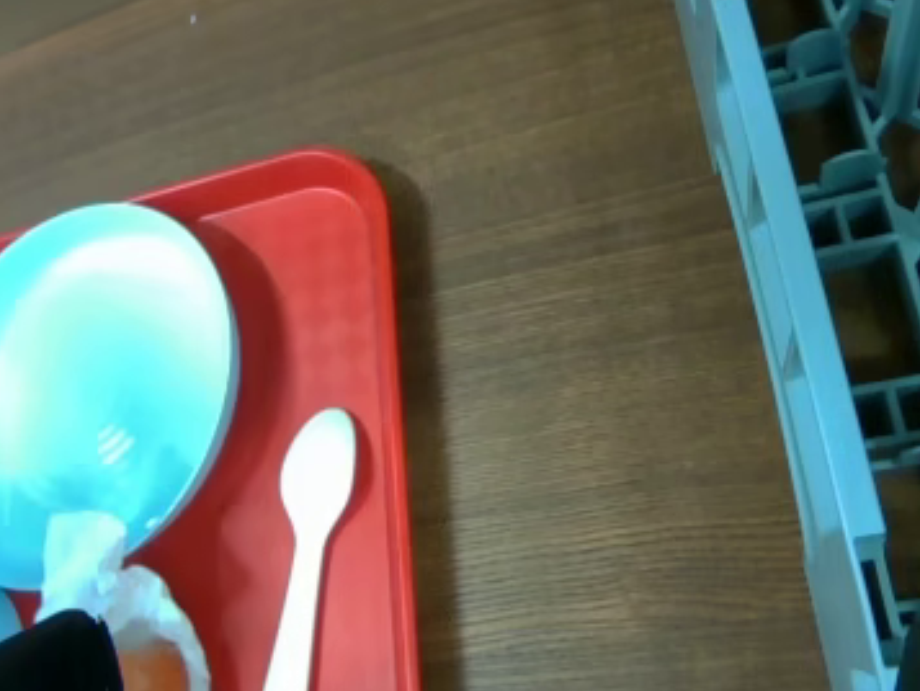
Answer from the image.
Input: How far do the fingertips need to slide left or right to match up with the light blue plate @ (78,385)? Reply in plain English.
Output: Roughly 20.9 centimeters to the left for the light blue plate @ (78,385).
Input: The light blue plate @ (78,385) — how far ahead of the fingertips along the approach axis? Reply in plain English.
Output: 29.0 centimeters.
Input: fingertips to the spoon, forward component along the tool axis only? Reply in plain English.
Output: Approximately 22.2 centimeters.
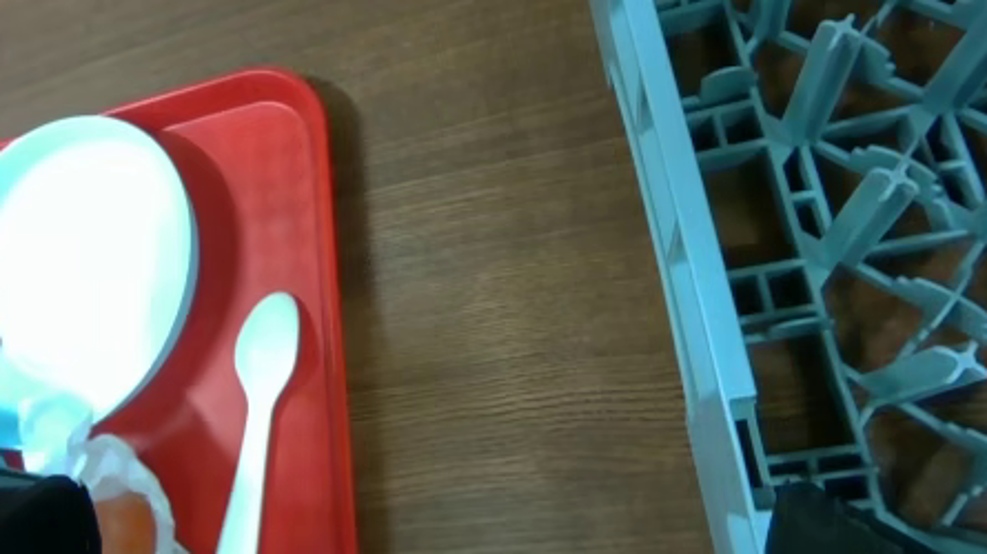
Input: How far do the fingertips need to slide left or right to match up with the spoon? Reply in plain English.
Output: Roughly 7.7 centimeters to the left for the spoon.
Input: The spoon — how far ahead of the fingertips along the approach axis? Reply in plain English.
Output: 22.5 centimeters.
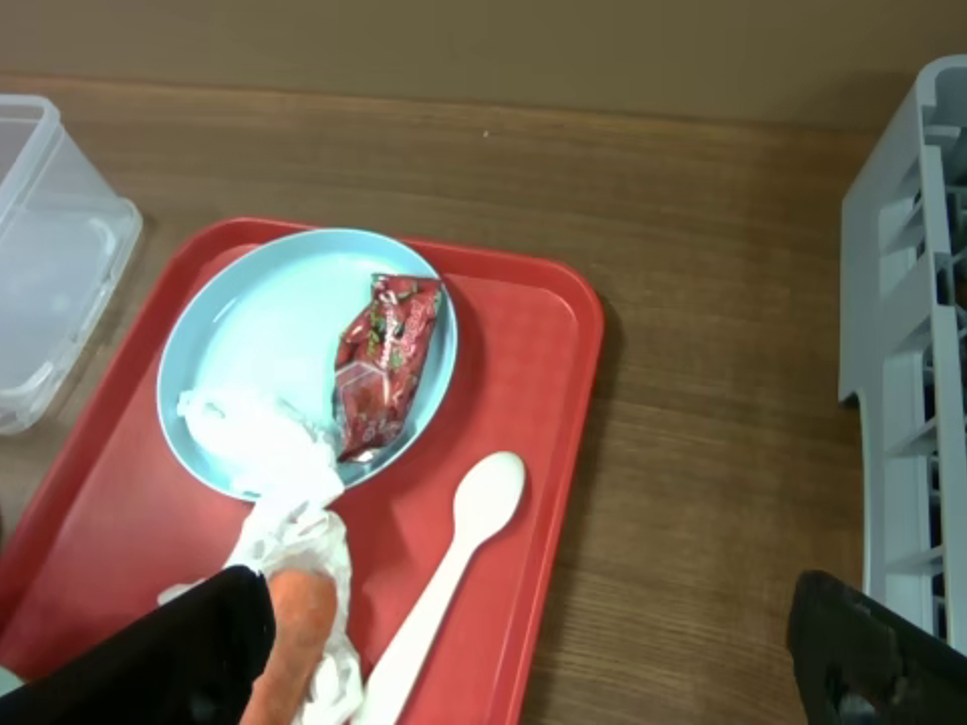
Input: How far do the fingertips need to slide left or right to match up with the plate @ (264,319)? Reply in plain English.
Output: Roughly 17.1 centimeters to the left for the plate @ (264,319).
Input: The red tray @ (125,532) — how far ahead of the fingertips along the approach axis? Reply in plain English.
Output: 22.2 centimeters.
